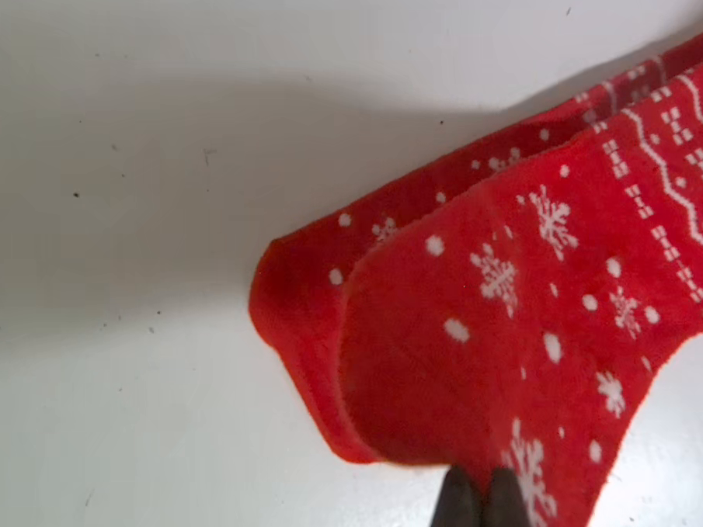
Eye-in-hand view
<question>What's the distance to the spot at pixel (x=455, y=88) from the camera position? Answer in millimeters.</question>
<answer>The spot at pixel (x=455, y=88) sits about 186 mm away.</answer>
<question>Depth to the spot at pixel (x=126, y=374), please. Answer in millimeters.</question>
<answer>Approximately 195 mm.</answer>
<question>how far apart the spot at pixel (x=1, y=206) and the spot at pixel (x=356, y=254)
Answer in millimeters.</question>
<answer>That's roughly 109 mm.</answer>
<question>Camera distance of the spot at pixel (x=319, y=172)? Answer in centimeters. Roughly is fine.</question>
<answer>The camera is 19 cm from the spot at pixel (x=319, y=172).</answer>
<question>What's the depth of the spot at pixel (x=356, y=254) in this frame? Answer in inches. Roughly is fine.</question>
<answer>Roughly 7 in.</answer>
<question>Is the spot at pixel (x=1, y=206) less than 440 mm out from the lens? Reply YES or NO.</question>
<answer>YES</answer>
